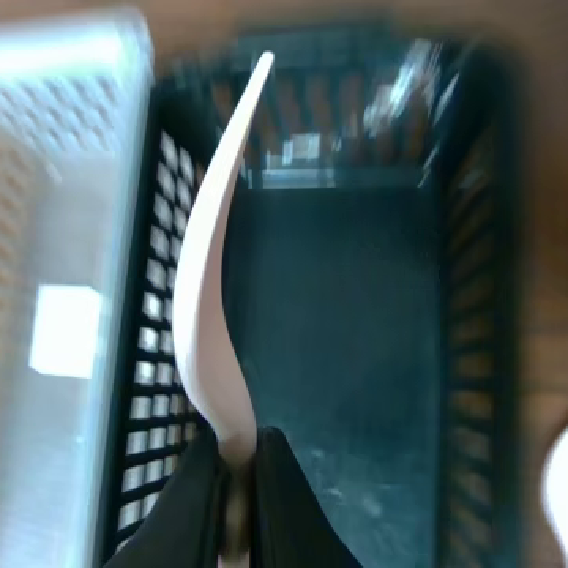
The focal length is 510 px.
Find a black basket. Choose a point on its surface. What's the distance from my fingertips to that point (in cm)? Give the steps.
Where the fingertips would meet: at (232, 469), depth ≈ 9.5 cm
Black basket: at (373, 243), depth ≈ 21.8 cm
Forward = object depth - fingertip depth = 21.8 - 9.5 = 12.3 cm
Right of the fingertips ≈ 5.9 cm
Down from the fingertips ≈ -5.1 cm
Distance = √(forward² + right² + down²) = √(12.3² + 5.9² + (-5.1)²) = 14.6 cm
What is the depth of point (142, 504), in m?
0.20
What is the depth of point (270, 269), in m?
0.23
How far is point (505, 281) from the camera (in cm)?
13.7
